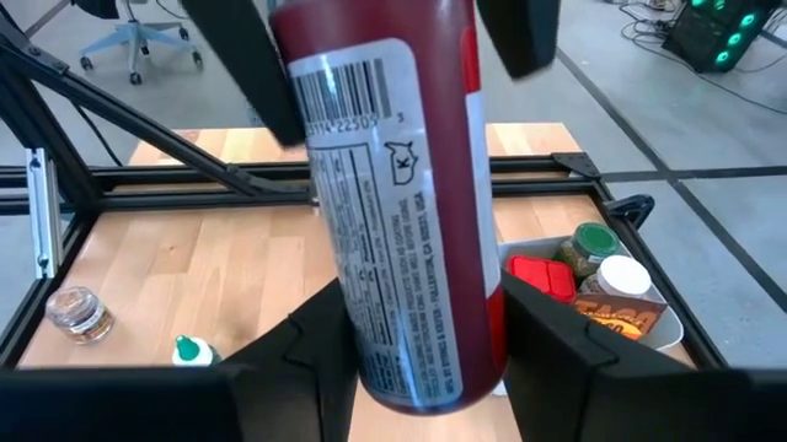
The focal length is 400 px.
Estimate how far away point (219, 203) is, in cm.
55.5
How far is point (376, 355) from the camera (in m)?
0.079
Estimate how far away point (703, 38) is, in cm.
278.6
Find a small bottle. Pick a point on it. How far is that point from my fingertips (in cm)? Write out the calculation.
Where the fingertips would meet: pixel (430, 286), depth ≈ 10.9 cm
Small bottle: pixel (194, 354), depth ≈ 31.8 cm
Ahead = object depth - fingertip depth = 31.8 - 10.9 = 20.9 cm
Right of the fingertips ≈ -16.8 cm
Down from the fingertips ≈ 9.1 cm
Total distance = √(ahead² + right² + down²) = √(20.9² + (-16.8)² + 9.1²) = 28.3 cm
